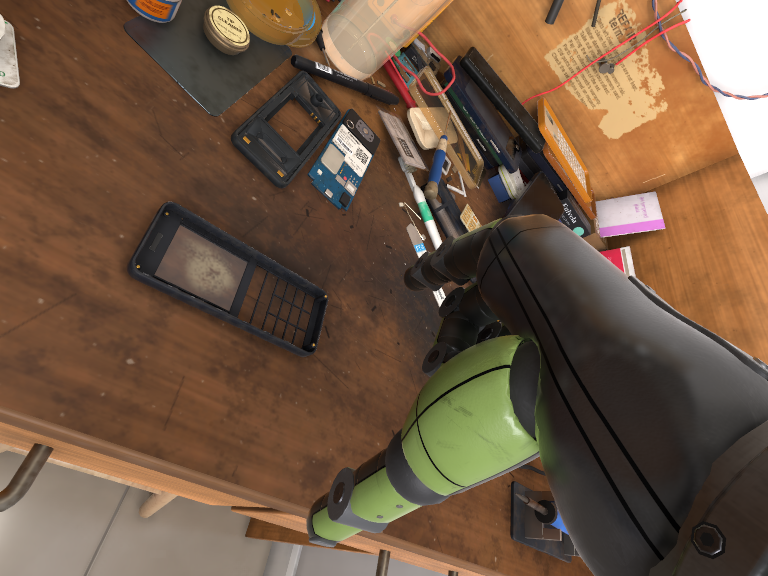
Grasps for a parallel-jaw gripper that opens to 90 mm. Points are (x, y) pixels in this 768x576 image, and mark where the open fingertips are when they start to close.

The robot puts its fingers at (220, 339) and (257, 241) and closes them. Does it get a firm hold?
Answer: Yes

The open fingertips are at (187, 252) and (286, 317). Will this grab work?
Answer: No

